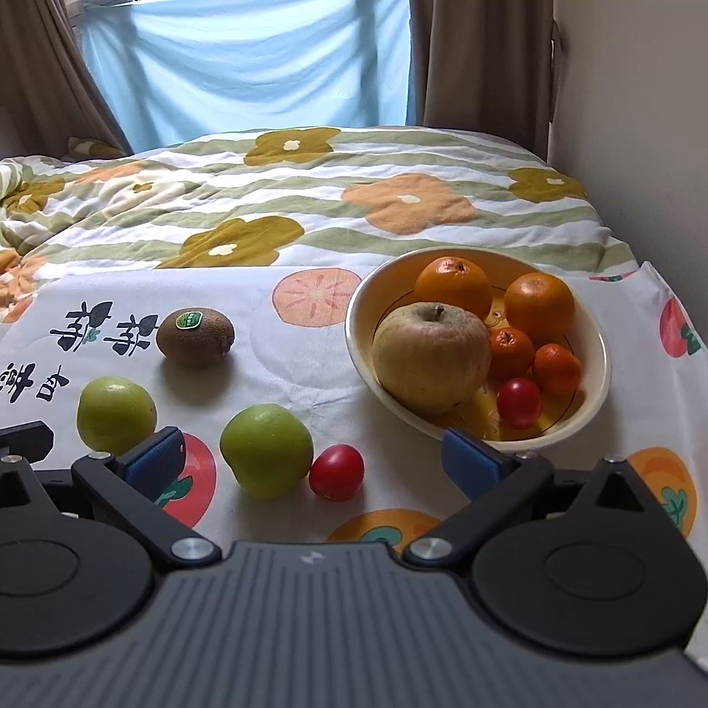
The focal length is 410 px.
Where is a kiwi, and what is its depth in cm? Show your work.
Location: (196, 340)
Edge pixels: (195, 307), (195, 367)
Size in pixels = 367 − 307 = 60 px
Physical size ≈ 4.5 cm
Depth = focal length × physical size / size in pixels = 410 × 4.5 / 60 = 30.8 cm
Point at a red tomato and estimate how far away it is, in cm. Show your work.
Location: (337, 471)
Edge pixels: (329, 501), (344, 444)
Size in pixels = √((344 − 329)² + (501 − 444)²) = 59 px
Physical size ≈ 3.4 cm
Depth = focal length × physical size / size in pixels = 410 × 3.4 / 59 = 23.6 cm
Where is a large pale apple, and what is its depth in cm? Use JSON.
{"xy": [433, 356], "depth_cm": 21.3}
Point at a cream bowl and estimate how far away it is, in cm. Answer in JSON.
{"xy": [359, 327], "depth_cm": 28.7}
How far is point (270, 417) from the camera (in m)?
0.22
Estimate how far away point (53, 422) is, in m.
0.28
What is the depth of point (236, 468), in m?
0.21
